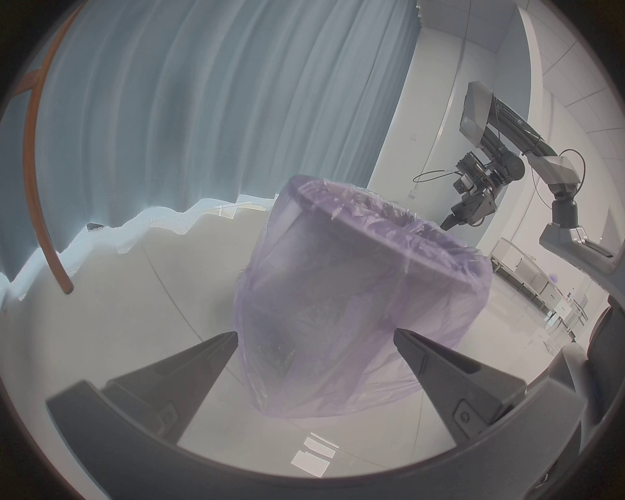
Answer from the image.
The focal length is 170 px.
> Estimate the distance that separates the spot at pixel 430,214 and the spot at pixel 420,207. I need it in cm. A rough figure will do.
about 17 cm
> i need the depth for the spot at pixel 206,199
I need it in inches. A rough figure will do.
about 23 in
